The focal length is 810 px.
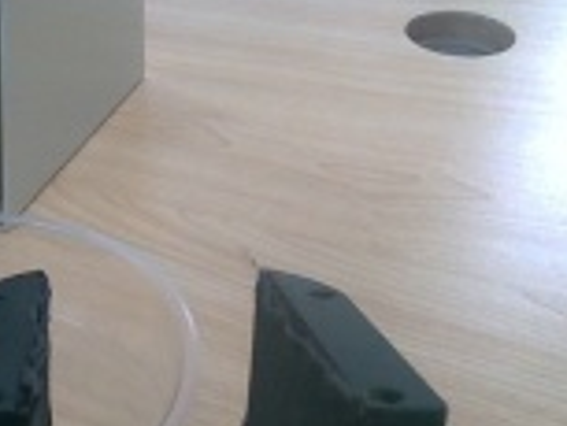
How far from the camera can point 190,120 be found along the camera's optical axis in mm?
352

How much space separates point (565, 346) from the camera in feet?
0.867

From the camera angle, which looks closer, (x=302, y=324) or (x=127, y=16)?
(x=302, y=324)

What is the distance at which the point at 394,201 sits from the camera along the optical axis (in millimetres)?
316

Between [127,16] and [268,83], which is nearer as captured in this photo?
[127,16]

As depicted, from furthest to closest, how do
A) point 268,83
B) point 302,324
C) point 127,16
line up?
point 268,83 → point 127,16 → point 302,324

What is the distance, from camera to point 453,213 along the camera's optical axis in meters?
0.313

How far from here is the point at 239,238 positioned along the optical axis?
291 mm

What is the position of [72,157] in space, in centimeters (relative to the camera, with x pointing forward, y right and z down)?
(32.1, -8.5, -2.3)

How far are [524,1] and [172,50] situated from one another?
0.609 ft

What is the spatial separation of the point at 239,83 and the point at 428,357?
174 mm

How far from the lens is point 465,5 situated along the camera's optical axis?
0.460 metres

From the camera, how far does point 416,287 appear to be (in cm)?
27.9

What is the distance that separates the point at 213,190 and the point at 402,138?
85mm

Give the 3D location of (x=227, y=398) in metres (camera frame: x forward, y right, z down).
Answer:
(0.233, -0.016, 0.054)

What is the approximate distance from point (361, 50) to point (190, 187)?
13.7 cm

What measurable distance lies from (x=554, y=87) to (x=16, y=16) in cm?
24.2

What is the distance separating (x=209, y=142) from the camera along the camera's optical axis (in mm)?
339

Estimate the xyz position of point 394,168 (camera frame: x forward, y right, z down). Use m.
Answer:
(0.334, 0.040, -0.016)

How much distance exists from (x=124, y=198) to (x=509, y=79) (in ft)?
0.616

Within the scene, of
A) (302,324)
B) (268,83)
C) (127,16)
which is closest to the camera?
(302,324)

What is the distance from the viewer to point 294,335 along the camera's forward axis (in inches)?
3.73
